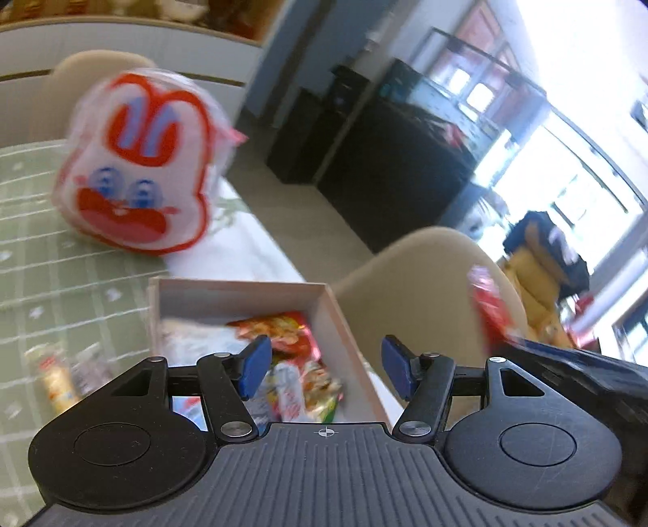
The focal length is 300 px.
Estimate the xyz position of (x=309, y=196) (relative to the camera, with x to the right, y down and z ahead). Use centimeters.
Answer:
(-12.3, -55.8, 232.3)

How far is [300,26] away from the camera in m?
2.267

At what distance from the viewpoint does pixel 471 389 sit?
8.7cm

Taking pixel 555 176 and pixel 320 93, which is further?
pixel 555 176

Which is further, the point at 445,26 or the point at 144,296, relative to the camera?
the point at 445,26

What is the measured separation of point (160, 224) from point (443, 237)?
554 millimetres

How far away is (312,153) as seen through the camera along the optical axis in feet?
7.194

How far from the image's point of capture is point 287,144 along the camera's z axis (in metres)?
2.172

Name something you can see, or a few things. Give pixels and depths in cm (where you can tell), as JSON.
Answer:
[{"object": "open shallow white cardboard box", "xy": [243, 290], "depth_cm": 30.5}, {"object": "tabletop", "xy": [61, 284]}, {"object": "red packet", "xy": [488, 308], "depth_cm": 15.7}, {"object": "rabbit-face pouch", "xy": [138, 166], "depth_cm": 25.3}, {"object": "chair", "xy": [405, 292], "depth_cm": 65.5}]

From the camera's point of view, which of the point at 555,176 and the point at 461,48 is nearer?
the point at 461,48

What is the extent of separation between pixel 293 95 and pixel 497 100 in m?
2.052

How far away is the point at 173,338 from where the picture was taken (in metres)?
0.228

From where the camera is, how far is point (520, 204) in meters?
3.492

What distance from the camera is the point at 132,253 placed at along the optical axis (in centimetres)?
32.0

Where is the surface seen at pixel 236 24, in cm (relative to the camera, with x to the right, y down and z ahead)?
(-39.5, -108.3, 98.1)

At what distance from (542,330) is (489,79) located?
2327 millimetres

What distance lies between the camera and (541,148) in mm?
3086

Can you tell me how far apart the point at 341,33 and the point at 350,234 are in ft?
6.201
